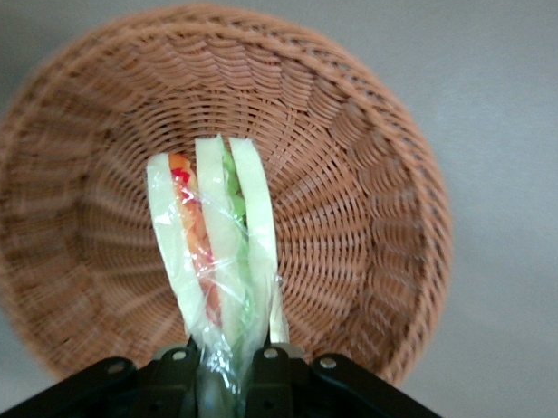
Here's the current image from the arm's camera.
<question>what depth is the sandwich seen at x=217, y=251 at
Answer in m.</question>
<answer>0.141 m.</answer>
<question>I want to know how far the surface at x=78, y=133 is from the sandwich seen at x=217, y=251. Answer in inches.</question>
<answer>6.0 in.</answer>
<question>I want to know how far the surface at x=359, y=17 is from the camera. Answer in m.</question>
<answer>0.225 m.</answer>
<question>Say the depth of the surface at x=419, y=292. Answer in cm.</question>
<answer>21.2 cm.</answer>
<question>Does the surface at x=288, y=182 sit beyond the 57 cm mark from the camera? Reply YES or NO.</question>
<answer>NO.</answer>
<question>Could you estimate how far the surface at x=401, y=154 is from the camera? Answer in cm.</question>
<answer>18.9 cm.</answer>
